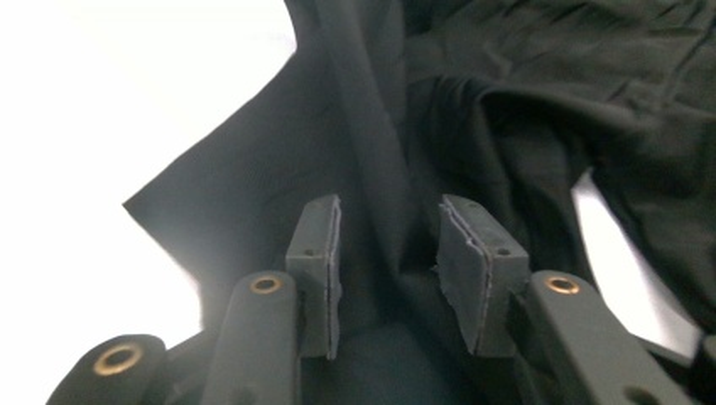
How far off is the point at <650, 294> from whoever took this picture? -> Roughly 117 mm from the viewpoint.
From where this photo was taken, how far away is the point at <205, 230>? -> Maybe 118 mm.
Find the distance between the point at <238, 167> and the camera. -> Estimated at 132 mm.
Judging from the image, how far is the point at <318, 166> from the point at <238, 167>? -> About 28 mm apart.
